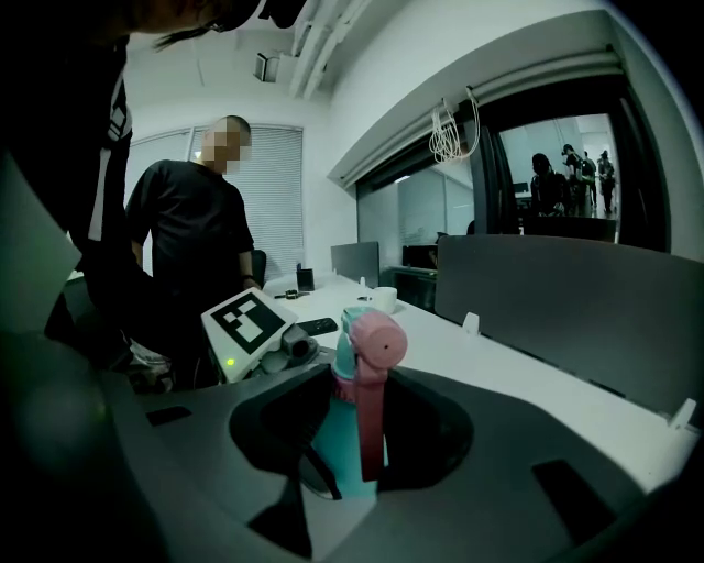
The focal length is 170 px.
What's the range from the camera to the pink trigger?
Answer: The depth is 82 mm.
